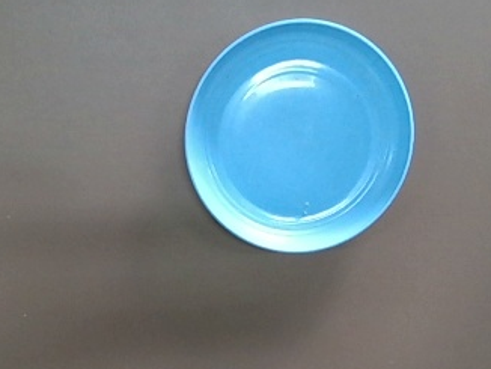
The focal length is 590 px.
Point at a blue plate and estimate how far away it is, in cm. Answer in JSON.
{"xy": [298, 133], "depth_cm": 51.8}
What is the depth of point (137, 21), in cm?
49.1
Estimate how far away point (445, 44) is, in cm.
51.2
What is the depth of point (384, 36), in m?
0.507
